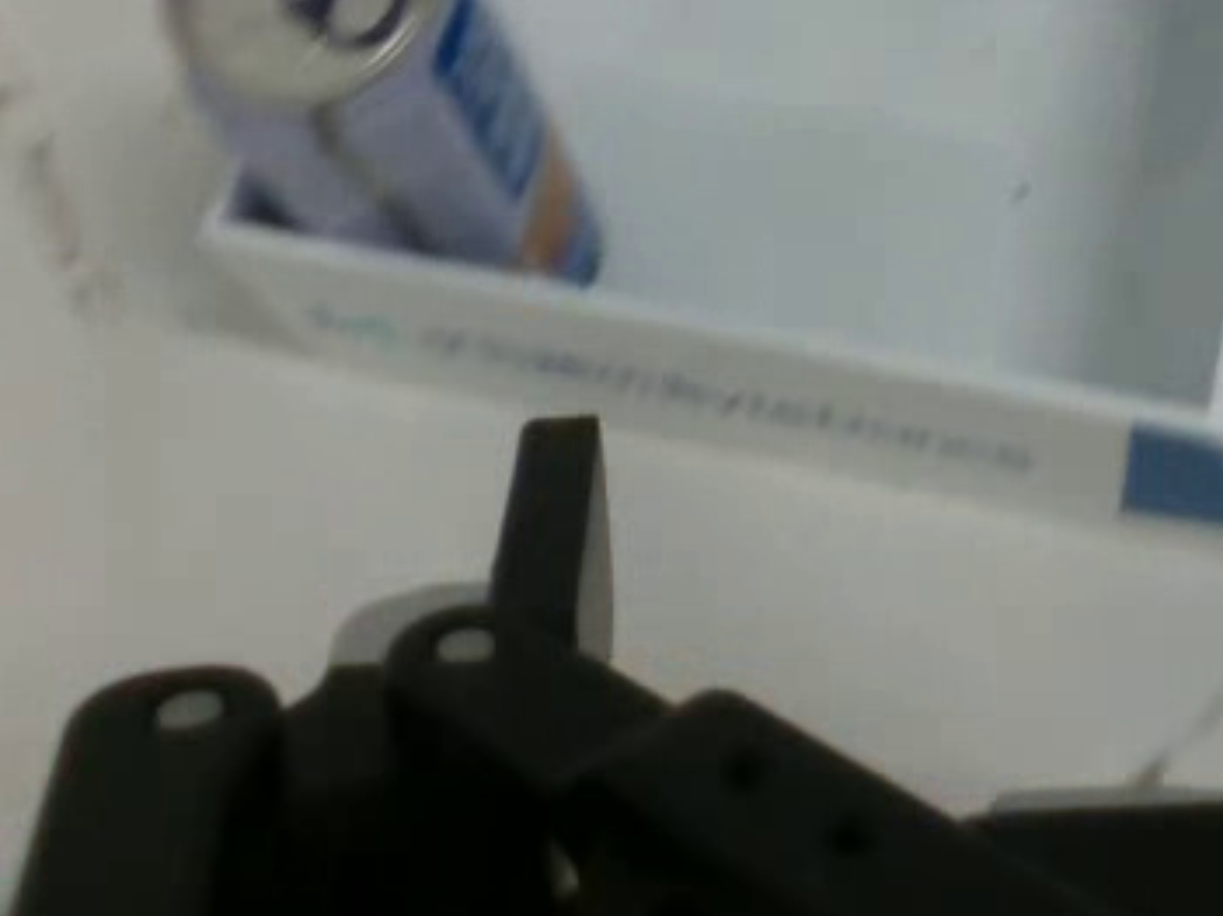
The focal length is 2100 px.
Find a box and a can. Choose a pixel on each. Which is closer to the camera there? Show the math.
Box: pixel (1193, 255), depth ≈ 45.5 cm
Can: pixel (371, 99), depth ≈ 35.2 cm
Compare the depths: 35.2 < 45.5
Answer: can
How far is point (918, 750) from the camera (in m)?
0.428
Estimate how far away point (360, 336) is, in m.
0.445
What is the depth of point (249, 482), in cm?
47.0
